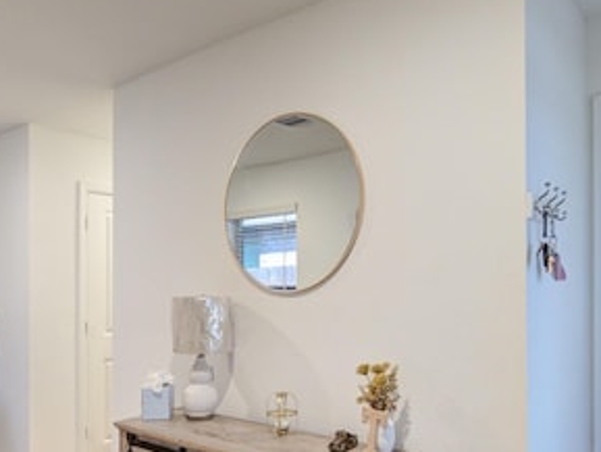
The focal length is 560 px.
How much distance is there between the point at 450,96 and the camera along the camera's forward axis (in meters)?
1.82

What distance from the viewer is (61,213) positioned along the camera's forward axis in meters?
3.82

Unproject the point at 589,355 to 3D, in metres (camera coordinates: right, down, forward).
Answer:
(1.15, 0.52, 2.16)

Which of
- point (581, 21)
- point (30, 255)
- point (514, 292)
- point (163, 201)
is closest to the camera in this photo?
point (514, 292)

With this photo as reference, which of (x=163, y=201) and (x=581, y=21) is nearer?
(x=581, y=21)

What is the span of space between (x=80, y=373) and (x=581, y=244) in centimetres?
322

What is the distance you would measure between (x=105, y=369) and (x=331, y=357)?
8.30 feet

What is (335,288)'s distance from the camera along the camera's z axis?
2034 millimetres

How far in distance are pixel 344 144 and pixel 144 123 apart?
1.29 metres

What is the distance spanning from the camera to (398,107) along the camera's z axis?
1936mm

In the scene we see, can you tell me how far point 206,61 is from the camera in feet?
8.58

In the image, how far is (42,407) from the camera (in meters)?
3.58

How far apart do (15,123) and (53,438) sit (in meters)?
2.08

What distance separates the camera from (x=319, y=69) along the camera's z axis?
7.15 ft

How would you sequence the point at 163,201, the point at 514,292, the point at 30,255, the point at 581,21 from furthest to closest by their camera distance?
the point at 30,255 > the point at 163,201 > the point at 581,21 > the point at 514,292

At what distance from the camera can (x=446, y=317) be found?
175 centimetres

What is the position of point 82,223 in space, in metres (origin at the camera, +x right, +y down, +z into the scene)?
(-1.51, 0.01, 3.92)

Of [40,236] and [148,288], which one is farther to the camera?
[40,236]

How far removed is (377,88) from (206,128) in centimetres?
90

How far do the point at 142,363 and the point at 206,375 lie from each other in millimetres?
629

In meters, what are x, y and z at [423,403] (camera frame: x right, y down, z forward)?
(0.40, 0.58, 1.76)

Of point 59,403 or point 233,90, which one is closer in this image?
point 233,90

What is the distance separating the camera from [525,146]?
165cm
